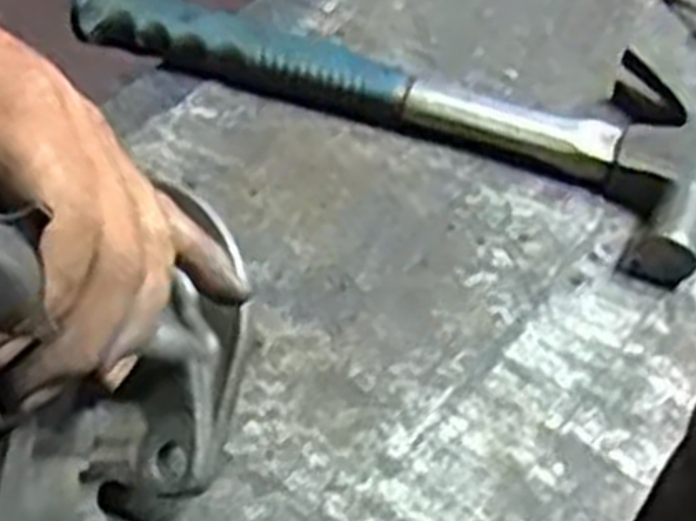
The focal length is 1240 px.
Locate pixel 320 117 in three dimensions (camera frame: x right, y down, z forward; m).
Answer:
(-0.014, -0.071, 0.621)

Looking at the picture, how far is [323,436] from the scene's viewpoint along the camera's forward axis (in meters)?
0.482

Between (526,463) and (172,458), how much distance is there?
140 millimetres

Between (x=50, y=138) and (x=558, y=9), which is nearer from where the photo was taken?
(x=50, y=138)

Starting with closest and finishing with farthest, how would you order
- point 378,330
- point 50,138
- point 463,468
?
point 50,138 < point 463,468 < point 378,330

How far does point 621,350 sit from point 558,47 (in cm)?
21.7

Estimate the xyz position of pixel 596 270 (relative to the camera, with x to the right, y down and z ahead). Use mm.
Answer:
(113, 5, 565)

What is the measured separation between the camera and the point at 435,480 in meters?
0.473

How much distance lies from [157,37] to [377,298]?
19.2 centimetres

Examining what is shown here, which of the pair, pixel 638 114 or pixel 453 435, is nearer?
pixel 453 435

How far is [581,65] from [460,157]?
109 millimetres

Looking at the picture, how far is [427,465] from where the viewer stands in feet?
1.568

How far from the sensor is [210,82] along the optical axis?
2.074 ft

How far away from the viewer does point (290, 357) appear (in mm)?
509

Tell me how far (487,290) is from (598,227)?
0.238ft

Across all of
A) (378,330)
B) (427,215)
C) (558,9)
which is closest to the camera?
(378,330)

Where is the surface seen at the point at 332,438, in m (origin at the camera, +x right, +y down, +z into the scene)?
(-0.006, 0.070, 0.482)

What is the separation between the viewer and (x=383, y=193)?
0.592 metres

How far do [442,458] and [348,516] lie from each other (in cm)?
4.7

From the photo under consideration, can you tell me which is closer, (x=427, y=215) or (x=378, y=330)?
(x=378, y=330)

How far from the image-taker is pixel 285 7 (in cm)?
68.8

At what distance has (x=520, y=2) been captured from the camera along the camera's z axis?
71.4 centimetres

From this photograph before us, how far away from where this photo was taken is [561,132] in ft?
1.984
